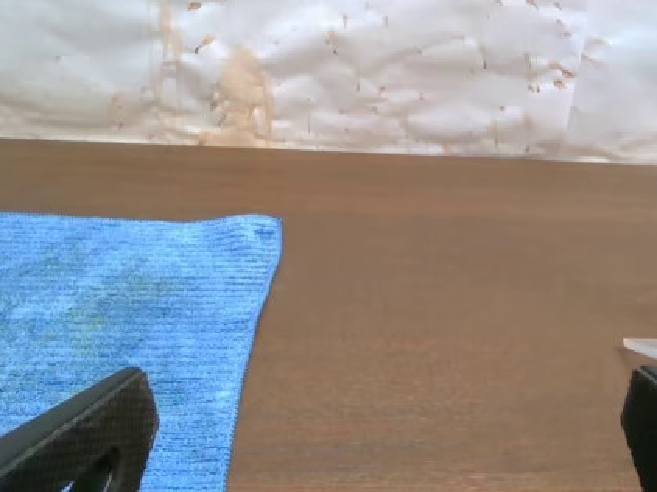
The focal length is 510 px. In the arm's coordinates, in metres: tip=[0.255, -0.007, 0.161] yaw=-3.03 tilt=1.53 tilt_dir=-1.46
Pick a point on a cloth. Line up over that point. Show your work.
Cloth: at (42, 299)
Where the gripper would land: below the picture
Gap right in the picture ≈ -0.242 m
Gap up in the picture ≈ 0.201 m
Picture right, in the arm's axes = (cos(yaw), sin(yaw)) = (cos(-3.03), sin(-3.03)) = (-0.994, -0.111)
Picture up, in the arm's axes = (-sin(yaw), cos(yaw)) = (0.111, -0.994)
Move = gap right × picture right + gap up × picture up = -0.242 × (-0.994, -0.111) + 0.201 × (0.111, -0.994) = (0.263, -0.173) m
Target = tip + move = (0.255, -0.007) + (0.263, -0.173) = (0.518, -0.180) m
Distance to move = √(0.263² + (-0.173)²) = 0.315 m
Lined up before the move (within 0.02 m)? 0.315 ≥ 0.02, so no
